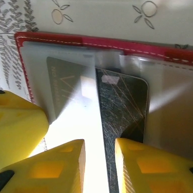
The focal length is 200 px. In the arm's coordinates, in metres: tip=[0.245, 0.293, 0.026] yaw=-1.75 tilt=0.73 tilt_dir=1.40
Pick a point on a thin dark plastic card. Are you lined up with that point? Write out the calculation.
Thin dark plastic card: at (124, 96)
Where the gripper would land if lowered straight down: (112, 137)
Gap right in the image ≈ 0.005 m
Gap up in the image ≈ 0.026 m
Image right, in the arm's axes = (cos(yaw), sin(yaw)) = (cos(-1.75), sin(-1.75)) = (-0.178, -0.984)
Image up, in the arm's axes = (-sin(yaw), cos(yaw)) = (0.984, -0.178)
Move = gap right × image right + gap up × image up = 0.005 × (-0.178, -0.984) + 0.026 × (0.984, -0.178) = (0.025, -0.010) m
New position = tip + move = (0.245, 0.293) + (0.025, -0.010) = (0.270, 0.283) m
Length of the move = √(0.025² + (-0.010)²) = 0.027 m
Lined up (within 0.02 m)? 0.027 ≥ 0.02, so no
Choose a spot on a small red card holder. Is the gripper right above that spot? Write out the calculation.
Small red card holder: at (152, 50)
Where the gripper would land if lowered straight down: (112, 137)
Gap right in the image ≈ 0.015 m
Gap up in the image ≈ 0.048 m
Image right, in the arm's axes = (cos(yaw), sin(yaw)) = (cos(-1.75), sin(-1.75)) = (-0.178, -0.984)
Image up, in the arm's axes = (-sin(yaw), cos(yaw)) = (0.984, -0.178)
Move = gap right × image right + gap up × image up = 0.015 × (-0.178, -0.984) + 0.048 × (0.984, -0.178) = (0.045, -0.023) m
New position = tip + move = (0.245, 0.293) + (0.045, -0.023) = (0.290, 0.270) m
Length of the move = √(0.045² + (-0.023)²) = 0.051 m
Lined up (within 0.02 m)? 0.051 ≥ 0.02, so no
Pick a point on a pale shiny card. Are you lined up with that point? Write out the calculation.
Pale shiny card: at (68, 85)
Where the gripper would land if lowered straight down: (112, 137)
Gap right in the image ≈ -0.029 m
Gap up in the image ≈ 0.021 m
Image right, in the arm's axes = (cos(yaw), sin(yaw)) = (cos(-1.75), sin(-1.75)) = (-0.178, -0.984)
Image up, in the arm's axes = (-sin(yaw), cos(yaw)) = (0.984, -0.178)
Move = gap right × image right + gap up × image up = -0.029 × (-0.178, -0.984) + 0.021 × (0.984, -0.178) = (0.026, 0.025) m
New position = tip + move = (0.245, 0.293) + (0.026, 0.025) = (0.271, 0.318) m
Length of the move = √(0.026² + 0.025²) = 0.036 m
Lined up (within 0.02 m)? 0.036 ≥ 0.02, so no
